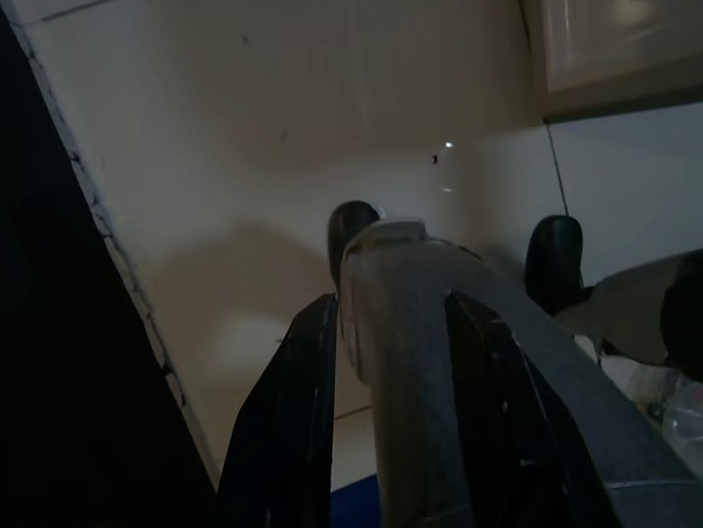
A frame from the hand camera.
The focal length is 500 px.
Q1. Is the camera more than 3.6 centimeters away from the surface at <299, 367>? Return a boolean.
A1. true

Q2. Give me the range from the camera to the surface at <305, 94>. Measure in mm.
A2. 579 millimeters

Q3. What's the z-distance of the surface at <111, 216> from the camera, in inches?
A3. 22.9 inches

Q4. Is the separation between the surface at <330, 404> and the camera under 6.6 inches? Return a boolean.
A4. true

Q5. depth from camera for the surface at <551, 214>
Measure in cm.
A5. 64.1 centimeters

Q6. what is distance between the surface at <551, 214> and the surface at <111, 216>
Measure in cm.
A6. 54.3 centimeters

